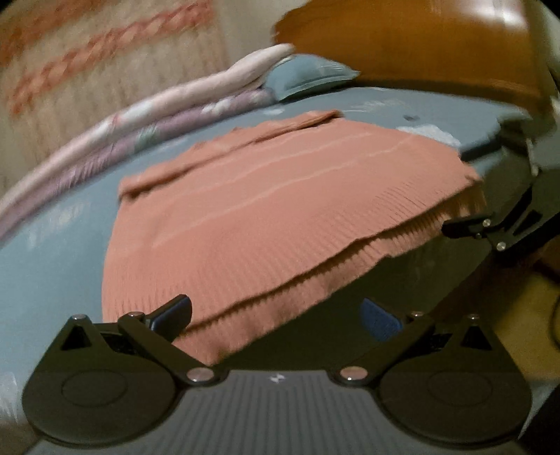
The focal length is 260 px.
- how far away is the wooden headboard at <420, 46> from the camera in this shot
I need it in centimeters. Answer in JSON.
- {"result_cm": 65}
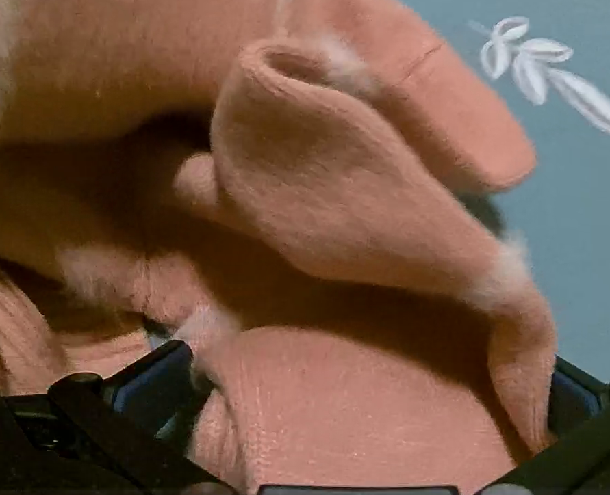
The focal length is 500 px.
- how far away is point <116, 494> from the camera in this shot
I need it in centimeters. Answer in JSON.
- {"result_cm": 6}
